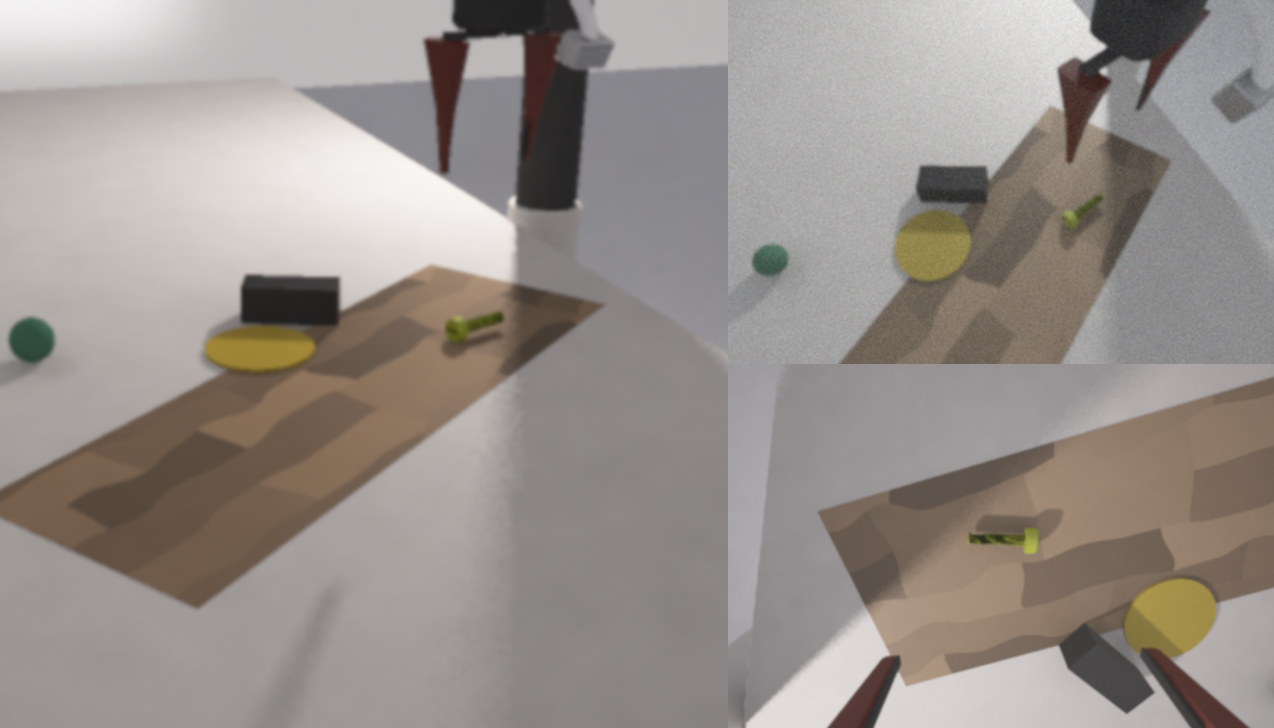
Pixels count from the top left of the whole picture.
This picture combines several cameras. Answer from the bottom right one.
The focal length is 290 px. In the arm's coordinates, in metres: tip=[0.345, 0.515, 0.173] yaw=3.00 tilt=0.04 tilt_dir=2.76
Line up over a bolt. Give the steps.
Bolt: pixel (1009, 539)
Spot straight below the gripper: (999, 544)
Offset right in the picture ≈ 0.009 m
Offset up in the picture ≈ 0.004 m
Picture right, in the arm's axes = (cos(yaw), sin(yaw)) = (cos(3.00), sin(3.00)) = (-0.990, 0.141)
Picture up, in the arm's axes = (-sin(yaw), cos(yaw)) = (-0.141, -0.990)
Move = offset right × picture right + offset up × picture up = 0.009 × (-0.990, 0.141) + 0.004 × (-0.141, -0.990) = (-0.009, -0.003) m
New position = tip + move = (0.345, 0.515) + (-0.009, -0.003) = (0.336, 0.512) m
Distance to move = √((-0.009)² + (-0.003)²) = 0.009 m
Already lined up (within 0.02 m)? 0.009 < 0.02, so yes
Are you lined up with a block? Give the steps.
Block: pixel (1105, 669)
Spot straight below the gripper: (999, 544)
Offset right in the picture ≈ 0.100 m
Offset up in the picture ≈ -0.126 m
Picture right, in the arm's axes = (cos(yaw), sin(yaw)) = (cos(3.00), sin(3.00)) = (-0.990, 0.141)
Picture up, in the arm's axes = (-sin(yaw), cos(yaw)) = (-0.141, -0.990)
Move = offset right × picture right + offset up × picture up = 0.100 × (-0.990, 0.141) + (-0.126) × (-0.141, -0.990) = (-0.081, 0.139) m
New position = tip + move = (0.345, 0.515) + (-0.081, 0.139) = (0.264, 0.654) m
Distance to move = √((-0.081)² + 0.139²) = 0.161 m
Lined up (within 0.02 m)? 0.161 ≥ 0.02, so no
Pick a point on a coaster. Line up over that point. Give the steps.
Coaster: pixel (1169, 617)
Spot straight below the gripper: (999, 544)
Offset right in the picture ≈ 0.180 m
Offset up in the picture ≈ -0.092 m
Picture right, in the arm's axes = (cos(yaw), sin(yaw)) = (cos(3.00), sin(3.00)) = (-0.990, 0.141)
Picture up, in the arm's axes = (-sin(yaw), cos(yaw)) = (-0.141, -0.990)
Move = offset right × picture right + offset up × picture up = 0.180 × (-0.990, 0.141) + (-0.092) × (-0.141, -0.990) = (-0.165, 0.116) m
New position = tip + move = (0.345, 0.515) + (-0.165, 0.116) = (0.180, 0.631) m
Distance to move = √((-0.165)² + 0.116²) = 0.202 m
Already lined up (within 0.02 m)? 0.202 ≥ 0.02, so no
